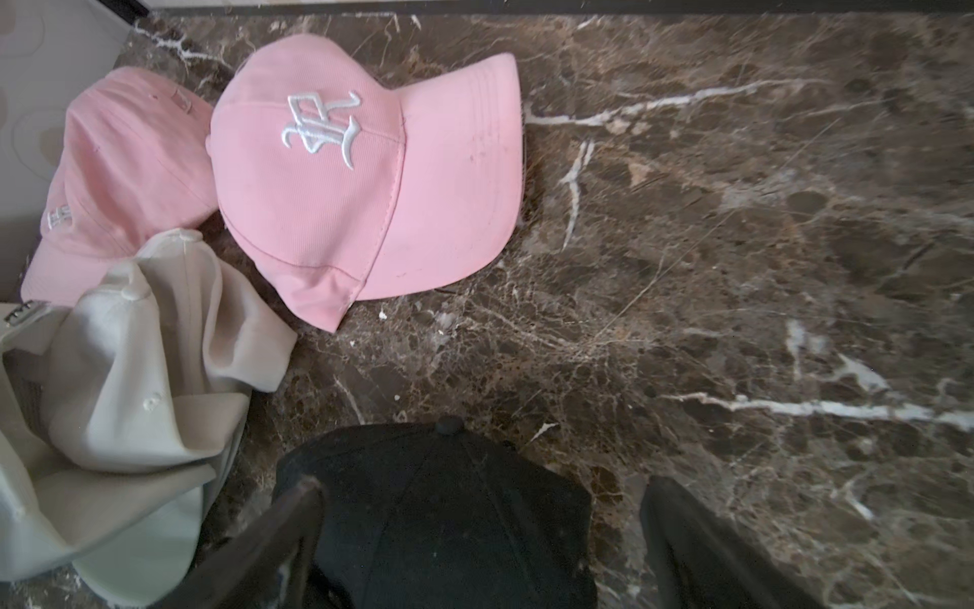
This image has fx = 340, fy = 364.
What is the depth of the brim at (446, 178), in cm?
21.7
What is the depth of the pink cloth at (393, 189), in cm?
21.2
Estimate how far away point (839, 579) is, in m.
0.15
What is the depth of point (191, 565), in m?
0.26
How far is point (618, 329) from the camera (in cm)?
19.9
